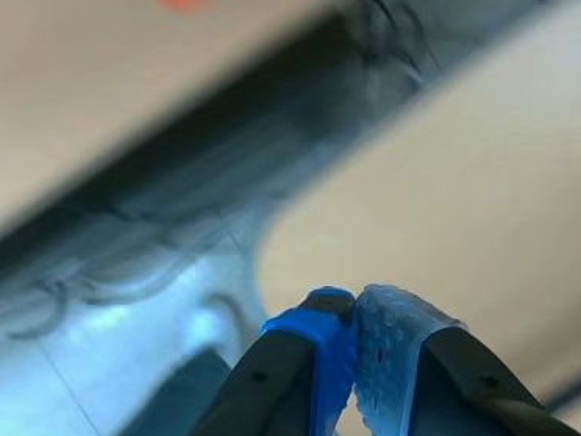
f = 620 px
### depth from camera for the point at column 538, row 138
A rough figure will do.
34 cm.

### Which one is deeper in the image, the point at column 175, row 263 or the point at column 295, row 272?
The point at column 175, row 263.

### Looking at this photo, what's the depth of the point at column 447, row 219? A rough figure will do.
35 cm.

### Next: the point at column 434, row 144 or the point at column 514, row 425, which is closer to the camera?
The point at column 514, row 425.

